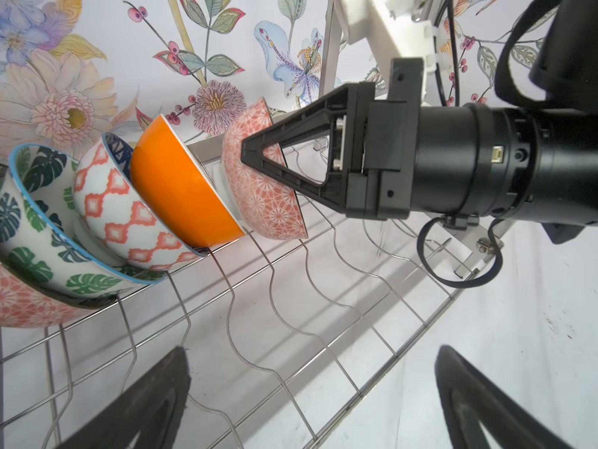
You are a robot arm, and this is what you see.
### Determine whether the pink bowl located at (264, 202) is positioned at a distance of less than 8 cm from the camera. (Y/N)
N.

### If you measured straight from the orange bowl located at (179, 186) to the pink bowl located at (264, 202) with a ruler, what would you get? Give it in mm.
60 mm.

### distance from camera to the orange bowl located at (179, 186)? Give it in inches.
7.1 in.

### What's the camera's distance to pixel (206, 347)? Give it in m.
0.231 m.

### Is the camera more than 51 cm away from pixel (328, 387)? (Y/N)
N.

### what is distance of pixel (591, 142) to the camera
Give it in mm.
103 mm.

